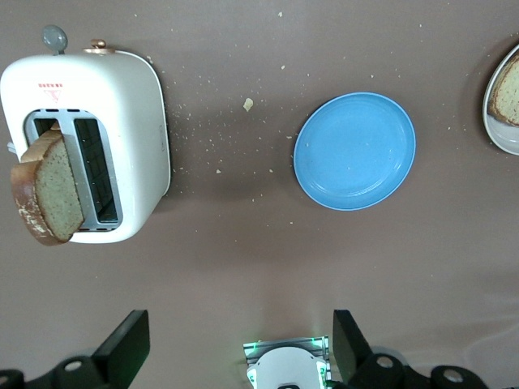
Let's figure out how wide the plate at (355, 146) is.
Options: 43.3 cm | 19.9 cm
19.9 cm
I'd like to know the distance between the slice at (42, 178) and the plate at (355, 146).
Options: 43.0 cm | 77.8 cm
43.0 cm
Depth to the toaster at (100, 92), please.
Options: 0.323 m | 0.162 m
0.323 m
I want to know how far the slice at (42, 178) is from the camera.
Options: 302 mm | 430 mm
302 mm
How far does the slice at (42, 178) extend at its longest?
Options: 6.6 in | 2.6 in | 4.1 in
4.1 in
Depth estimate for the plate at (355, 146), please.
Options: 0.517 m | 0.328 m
0.517 m
